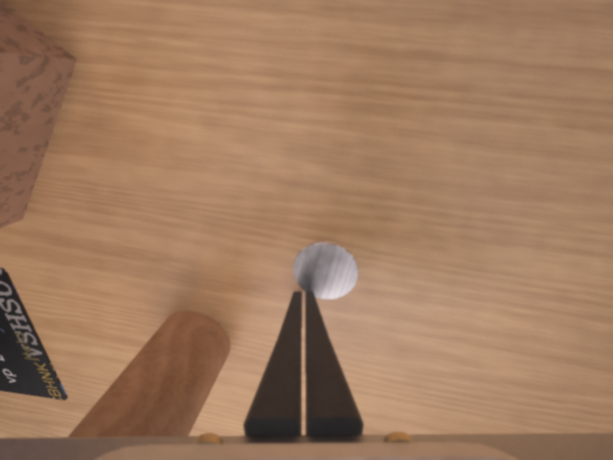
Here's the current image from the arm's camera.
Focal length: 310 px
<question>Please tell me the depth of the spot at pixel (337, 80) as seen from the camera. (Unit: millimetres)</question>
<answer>88</answer>
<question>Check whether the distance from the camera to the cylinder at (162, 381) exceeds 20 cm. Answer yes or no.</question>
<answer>No</answer>
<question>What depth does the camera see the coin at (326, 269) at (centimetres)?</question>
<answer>11</answer>
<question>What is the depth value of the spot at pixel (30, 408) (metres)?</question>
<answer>0.19</answer>
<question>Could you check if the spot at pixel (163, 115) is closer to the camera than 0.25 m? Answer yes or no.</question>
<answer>Yes</answer>
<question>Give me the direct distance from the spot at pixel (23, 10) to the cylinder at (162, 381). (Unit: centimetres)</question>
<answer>12</answer>
